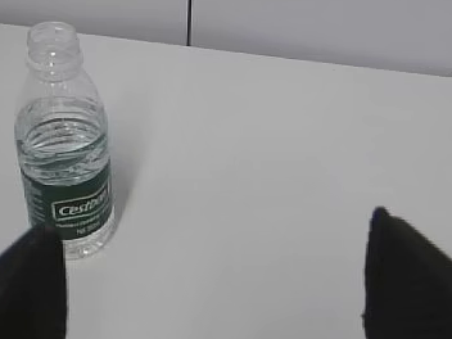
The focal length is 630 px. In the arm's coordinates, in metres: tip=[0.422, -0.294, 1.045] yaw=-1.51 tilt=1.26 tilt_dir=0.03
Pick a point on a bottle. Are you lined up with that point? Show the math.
Bottle: at (67, 152)
Spot straight below the gripper: below the image
Gap right in the image ≈ -0.075 m
Gap up in the image ≈ 0.214 m
Image right, in the arm's axes = (cos(yaw), sin(yaw)) = (cos(-1.51), sin(-1.51)) = (0.061, -0.998)
Image up, in the arm's axes = (-sin(yaw), cos(yaw)) = (0.998, 0.061)
Move = gap right × image right + gap up × image up = -0.075 × (0.061, -0.998) + 0.214 × (0.998, 0.061) = (0.209, 0.088) m
New position = tip + move = (0.422, -0.294) + (0.209, 0.088) = (0.631, -0.206) m
Length of the move = √(0.209² + 0.088²) = 0.227 m
Lined up (within 0.02 m)? 0.227 ≥ 0.02, so no
